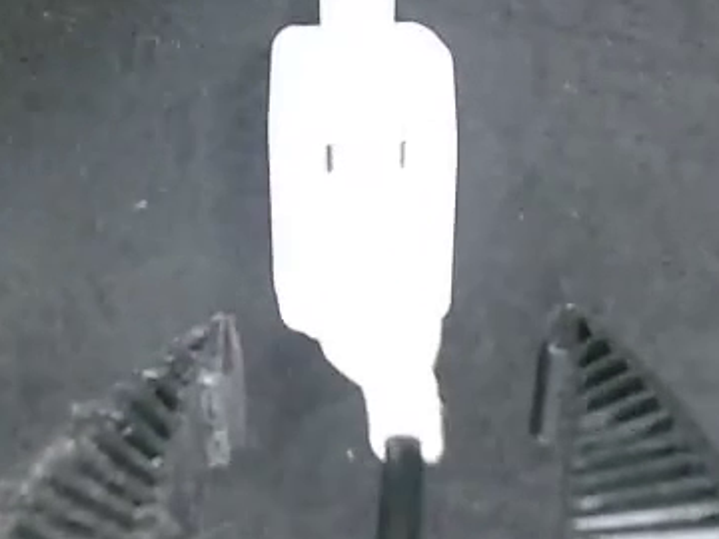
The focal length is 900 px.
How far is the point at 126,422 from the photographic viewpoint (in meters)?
0.104

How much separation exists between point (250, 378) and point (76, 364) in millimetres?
33

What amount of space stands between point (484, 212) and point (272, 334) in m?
0.046

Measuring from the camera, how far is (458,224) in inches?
6.66

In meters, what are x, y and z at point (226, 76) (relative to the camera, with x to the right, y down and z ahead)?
(-0.022, -0.033, 0.151)

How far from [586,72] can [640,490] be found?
0.287ft

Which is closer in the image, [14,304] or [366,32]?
[366,32]

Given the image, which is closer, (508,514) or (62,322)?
(62,322)

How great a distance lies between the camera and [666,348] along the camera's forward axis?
0.187 meters

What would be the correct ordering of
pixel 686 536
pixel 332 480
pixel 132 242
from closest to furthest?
1. pixel 686 536
2. pixel 132 242
3. pixel 332 480

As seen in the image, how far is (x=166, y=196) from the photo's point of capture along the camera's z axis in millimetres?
159

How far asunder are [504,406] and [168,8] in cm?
10.2

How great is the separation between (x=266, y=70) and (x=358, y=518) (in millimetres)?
97

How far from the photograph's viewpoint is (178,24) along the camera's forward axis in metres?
0.146

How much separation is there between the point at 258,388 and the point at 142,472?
79 millimetres

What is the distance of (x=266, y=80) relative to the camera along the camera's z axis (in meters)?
0.152

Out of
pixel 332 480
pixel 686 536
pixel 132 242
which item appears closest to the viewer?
pixel 686 536

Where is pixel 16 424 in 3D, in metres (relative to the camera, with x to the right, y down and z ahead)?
(-0.066, 0.030, 0.173)

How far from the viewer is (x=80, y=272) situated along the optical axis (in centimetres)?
16.2

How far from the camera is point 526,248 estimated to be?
6.82 inches

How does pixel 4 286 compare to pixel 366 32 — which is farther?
pixel 4 286

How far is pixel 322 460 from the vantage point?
18.7 centimetres

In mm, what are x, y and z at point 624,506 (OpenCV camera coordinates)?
(26, 23, 93)
